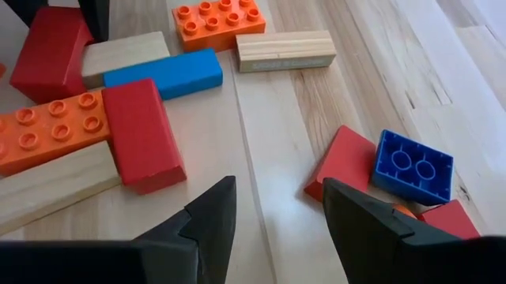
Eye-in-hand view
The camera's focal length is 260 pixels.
> Specify the displacement of the fingertips to the red bar at [142, 142], resolved along the gripper's left-right, up-down and forward-back axes. Use inches. Return JSON. Count right and up and forward as positive.
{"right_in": -2.8, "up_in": 0.3, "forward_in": 1.3}
> hand lined up w/ the blue brick at [412, 165] to within 1.4 in? Return JSON.
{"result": false}
> How far should the end effector advance along its axis to be level with the blue brick at [412, 165], in inches? Return JSON.
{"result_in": 2.0}
